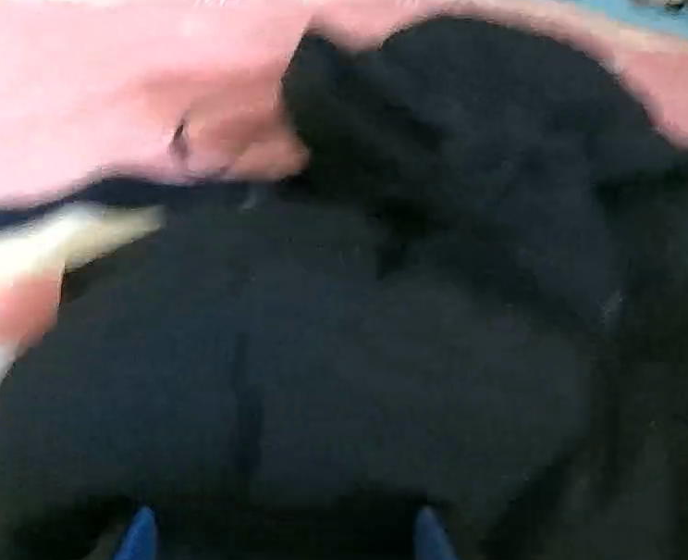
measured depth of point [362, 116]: 27cm
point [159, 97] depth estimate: 39cm
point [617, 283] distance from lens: 28cm
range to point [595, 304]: 25cm
